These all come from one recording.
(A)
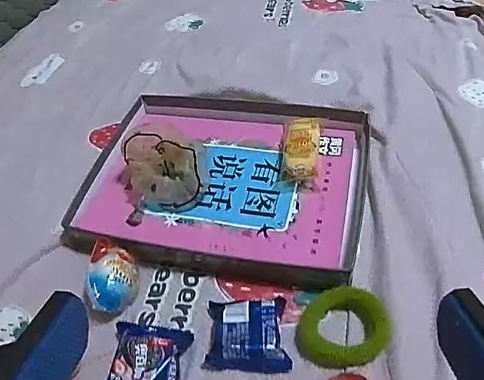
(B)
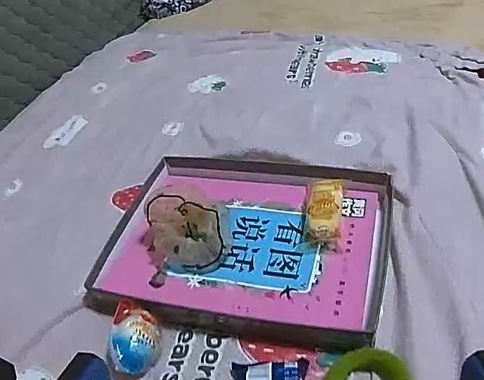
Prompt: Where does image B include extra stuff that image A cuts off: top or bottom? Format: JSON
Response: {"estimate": "top"}

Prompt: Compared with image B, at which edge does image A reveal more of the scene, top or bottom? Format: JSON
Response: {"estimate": "bottom"}

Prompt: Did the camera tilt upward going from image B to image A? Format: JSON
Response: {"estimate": "no"}

